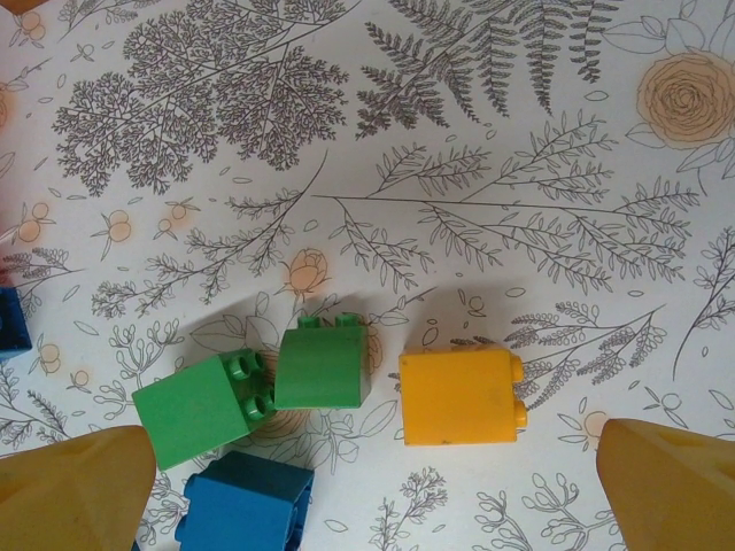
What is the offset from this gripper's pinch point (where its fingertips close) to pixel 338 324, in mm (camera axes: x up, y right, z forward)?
(16, -15, 91)

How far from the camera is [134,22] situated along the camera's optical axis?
0.217 metres

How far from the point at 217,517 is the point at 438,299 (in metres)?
0.118

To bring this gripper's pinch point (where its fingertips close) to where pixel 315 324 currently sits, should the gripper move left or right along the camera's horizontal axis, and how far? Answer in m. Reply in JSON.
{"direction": "left", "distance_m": 0.024}

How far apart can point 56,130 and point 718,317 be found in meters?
0.308

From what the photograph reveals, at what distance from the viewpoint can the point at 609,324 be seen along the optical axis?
0.180m

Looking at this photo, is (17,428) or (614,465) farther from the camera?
(17,428)

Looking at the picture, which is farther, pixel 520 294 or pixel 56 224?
pixel 56 224

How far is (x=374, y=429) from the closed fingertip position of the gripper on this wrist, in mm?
99

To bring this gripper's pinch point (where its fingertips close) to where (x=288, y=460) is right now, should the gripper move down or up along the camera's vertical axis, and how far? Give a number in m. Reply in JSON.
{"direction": "down", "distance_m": 0.044}

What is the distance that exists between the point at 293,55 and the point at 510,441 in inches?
7.35

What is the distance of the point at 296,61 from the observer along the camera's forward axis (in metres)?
0.206

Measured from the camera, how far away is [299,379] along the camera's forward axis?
164mm

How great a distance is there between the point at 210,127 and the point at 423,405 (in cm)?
15.6

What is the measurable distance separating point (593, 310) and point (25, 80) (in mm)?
289

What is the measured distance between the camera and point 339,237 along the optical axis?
0.645 feet

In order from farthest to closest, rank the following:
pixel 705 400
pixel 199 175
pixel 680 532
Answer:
pixel 199 175 > pixel 705 400 > pixel 680 532

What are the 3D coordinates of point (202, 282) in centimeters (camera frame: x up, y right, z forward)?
(-0.4, -7.6, 20.2)

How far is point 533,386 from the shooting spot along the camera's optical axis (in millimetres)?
182

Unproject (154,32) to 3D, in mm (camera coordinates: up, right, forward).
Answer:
(118, -105, 216)

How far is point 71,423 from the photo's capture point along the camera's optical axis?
0.204 meters

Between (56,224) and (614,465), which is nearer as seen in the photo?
(614,465)

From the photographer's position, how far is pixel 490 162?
191mm

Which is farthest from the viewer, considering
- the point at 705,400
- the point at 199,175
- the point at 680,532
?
the point at 199,175

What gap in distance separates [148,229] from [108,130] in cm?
5.4

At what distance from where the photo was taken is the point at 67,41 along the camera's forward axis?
0.221 metres

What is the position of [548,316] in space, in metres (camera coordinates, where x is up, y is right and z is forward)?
(-0.017, 0.073, 0.183)
